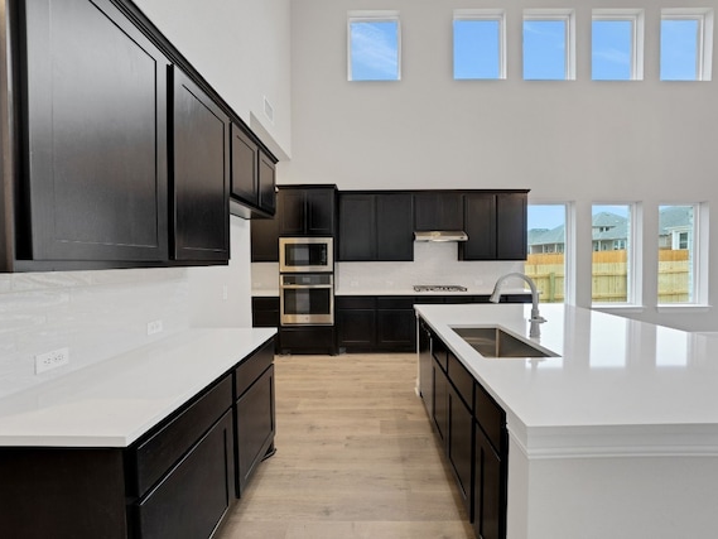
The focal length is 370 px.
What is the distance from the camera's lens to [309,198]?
5262 mm

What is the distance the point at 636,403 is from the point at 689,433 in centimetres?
14

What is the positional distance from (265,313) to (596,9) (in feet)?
23.3

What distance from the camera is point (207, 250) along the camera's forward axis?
2129 mm

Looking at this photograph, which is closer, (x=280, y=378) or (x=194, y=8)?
(x=194, y=8)

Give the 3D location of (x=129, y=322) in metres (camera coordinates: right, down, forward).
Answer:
(-1.25, 0.29, 2.03)

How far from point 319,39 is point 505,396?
20.7 ft

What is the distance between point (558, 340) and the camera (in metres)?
2.07

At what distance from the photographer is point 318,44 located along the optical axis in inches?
232

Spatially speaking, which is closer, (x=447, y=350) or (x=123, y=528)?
(x=123, y=528)

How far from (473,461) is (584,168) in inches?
227

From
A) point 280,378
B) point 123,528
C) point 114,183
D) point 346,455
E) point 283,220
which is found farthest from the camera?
point 283,220

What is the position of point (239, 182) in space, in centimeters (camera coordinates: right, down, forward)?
(-82, -60, 253)

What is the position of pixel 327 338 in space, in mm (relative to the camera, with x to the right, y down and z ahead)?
(-442, 990, 5227)

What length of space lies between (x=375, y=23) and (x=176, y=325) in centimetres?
583

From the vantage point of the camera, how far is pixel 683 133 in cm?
578

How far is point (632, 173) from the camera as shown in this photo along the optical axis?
19.0ft

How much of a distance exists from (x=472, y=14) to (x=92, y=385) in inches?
275

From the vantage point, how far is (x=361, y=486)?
2262 mm

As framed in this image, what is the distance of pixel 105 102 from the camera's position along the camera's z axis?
1304 millimetres

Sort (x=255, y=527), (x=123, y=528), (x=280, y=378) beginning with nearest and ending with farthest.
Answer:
(x=123, y=528) → (x=255, y=527) → (x=280, y=378)

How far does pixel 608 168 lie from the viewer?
580 cm
